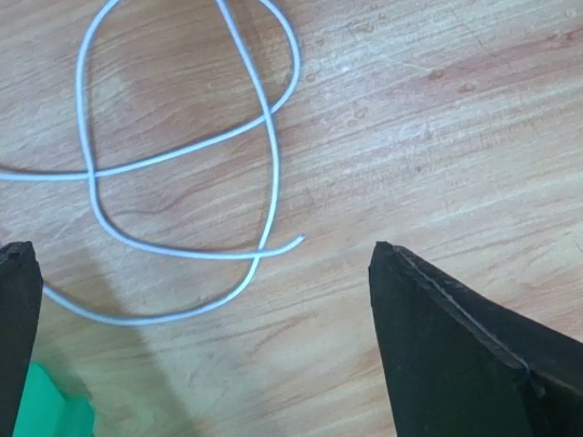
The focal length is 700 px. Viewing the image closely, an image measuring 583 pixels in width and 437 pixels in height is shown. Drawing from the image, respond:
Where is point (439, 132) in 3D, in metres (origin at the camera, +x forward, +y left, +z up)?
(0.245, -0.050, 0.030)

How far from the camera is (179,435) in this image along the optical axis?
287mm

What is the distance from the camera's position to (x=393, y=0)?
0.226 m

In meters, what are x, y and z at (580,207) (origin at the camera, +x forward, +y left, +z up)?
(0.262, -0.101, 0.004)

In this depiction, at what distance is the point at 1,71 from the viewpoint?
221 millimetres

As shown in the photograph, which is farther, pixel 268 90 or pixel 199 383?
pixel 199 383

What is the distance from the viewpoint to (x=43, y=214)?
24.3 centimetres

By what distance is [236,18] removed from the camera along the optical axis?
22.3 cm

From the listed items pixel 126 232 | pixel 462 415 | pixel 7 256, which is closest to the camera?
pixel 462 415

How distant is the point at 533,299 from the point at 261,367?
0.106 meters

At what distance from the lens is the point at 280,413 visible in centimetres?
28.7

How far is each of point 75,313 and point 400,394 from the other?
0.543 feet

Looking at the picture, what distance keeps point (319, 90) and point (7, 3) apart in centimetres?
10.7

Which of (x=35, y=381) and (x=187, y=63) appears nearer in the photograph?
(x=187, y=63)

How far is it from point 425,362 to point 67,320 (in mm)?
182

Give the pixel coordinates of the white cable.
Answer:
(80,87)

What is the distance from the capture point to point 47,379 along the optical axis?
266 millimetres

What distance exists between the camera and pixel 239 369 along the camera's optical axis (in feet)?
0.909
